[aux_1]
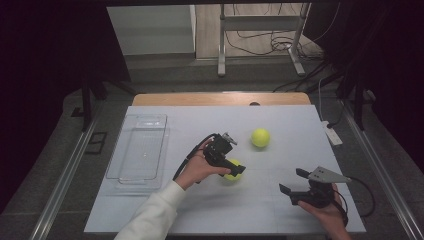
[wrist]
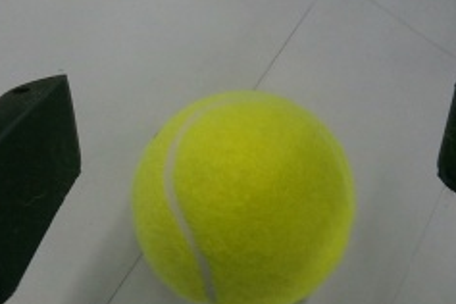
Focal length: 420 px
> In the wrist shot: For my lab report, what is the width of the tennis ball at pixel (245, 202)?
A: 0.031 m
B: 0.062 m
B: 0.062 m
